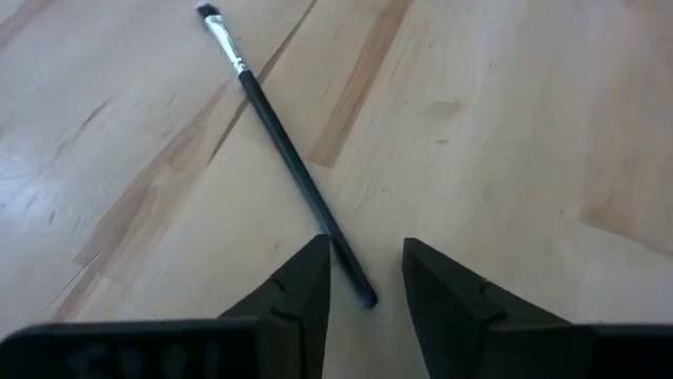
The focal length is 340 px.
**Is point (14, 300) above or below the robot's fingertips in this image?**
below

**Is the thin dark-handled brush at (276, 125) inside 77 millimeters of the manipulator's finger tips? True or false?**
true

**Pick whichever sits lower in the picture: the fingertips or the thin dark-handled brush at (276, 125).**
the fingertips

